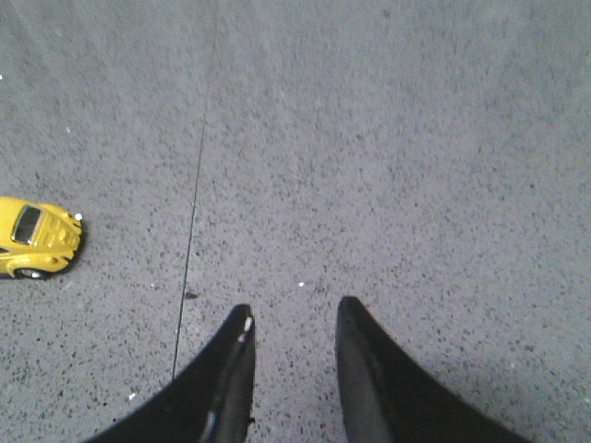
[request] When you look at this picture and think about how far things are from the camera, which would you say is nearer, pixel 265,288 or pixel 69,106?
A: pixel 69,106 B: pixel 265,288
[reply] B: pixel 265,288
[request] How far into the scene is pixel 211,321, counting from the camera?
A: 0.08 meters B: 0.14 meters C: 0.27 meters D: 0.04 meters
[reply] C: 0.27 meters
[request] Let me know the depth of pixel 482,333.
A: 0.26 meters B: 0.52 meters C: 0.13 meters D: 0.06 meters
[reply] A: 0.26 meters
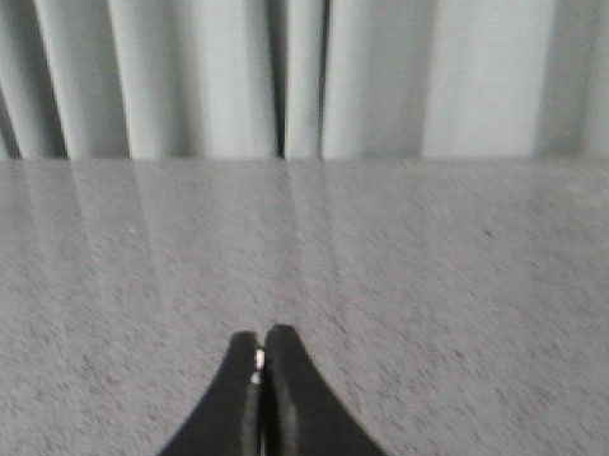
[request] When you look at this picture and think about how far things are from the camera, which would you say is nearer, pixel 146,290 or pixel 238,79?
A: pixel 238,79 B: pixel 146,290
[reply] B: pixel 146,290
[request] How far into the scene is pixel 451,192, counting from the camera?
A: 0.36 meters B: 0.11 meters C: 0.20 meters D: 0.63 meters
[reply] D: 0.63 meters
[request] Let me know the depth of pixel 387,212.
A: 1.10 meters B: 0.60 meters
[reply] B: 0.60 meters
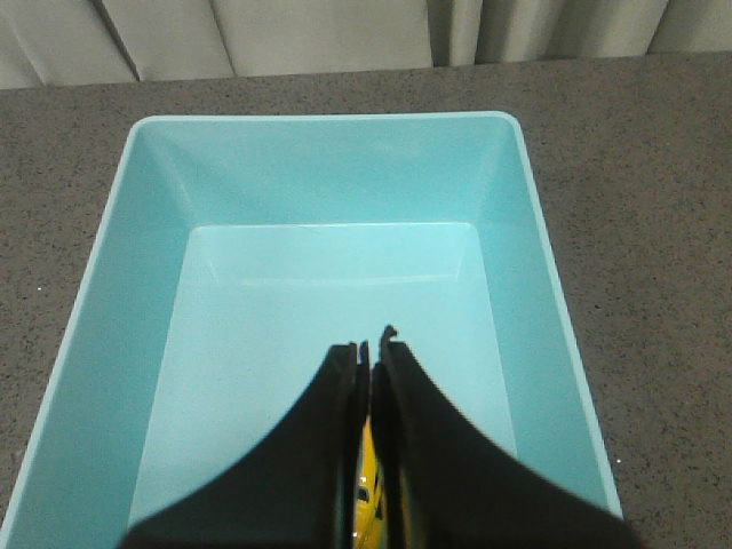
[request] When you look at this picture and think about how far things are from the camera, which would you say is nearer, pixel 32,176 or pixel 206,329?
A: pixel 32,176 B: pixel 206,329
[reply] B: pixel 206,329
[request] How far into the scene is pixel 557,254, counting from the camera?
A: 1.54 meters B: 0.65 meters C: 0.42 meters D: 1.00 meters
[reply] C: 0.42 meters
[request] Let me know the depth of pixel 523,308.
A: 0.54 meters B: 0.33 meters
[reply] B: 0.33 meters
